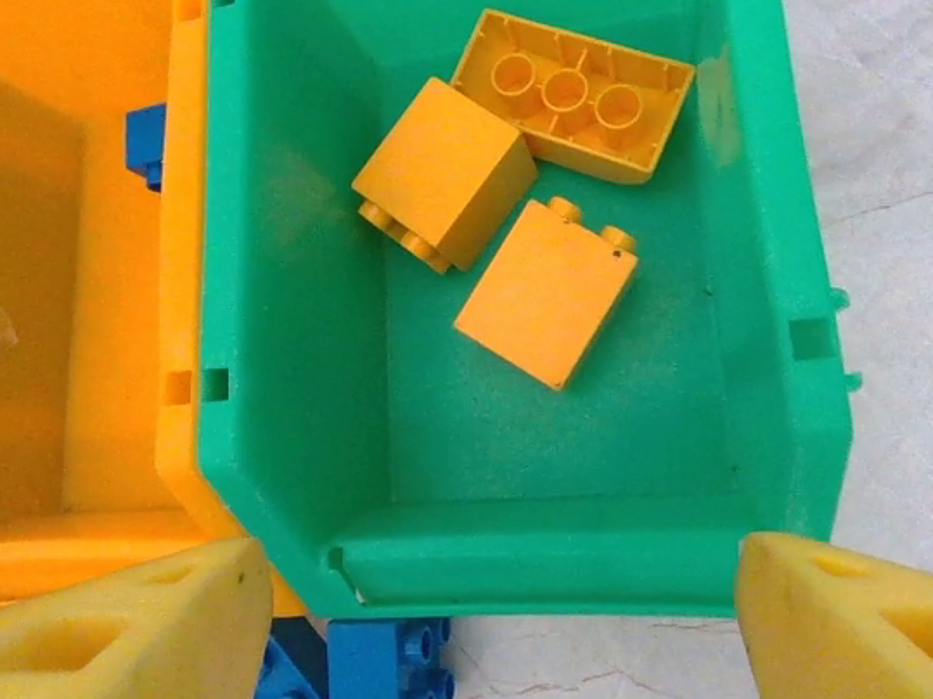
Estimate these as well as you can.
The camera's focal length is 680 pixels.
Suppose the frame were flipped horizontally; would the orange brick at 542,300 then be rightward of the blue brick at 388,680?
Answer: no
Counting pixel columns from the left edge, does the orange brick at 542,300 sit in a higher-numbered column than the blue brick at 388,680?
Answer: yes
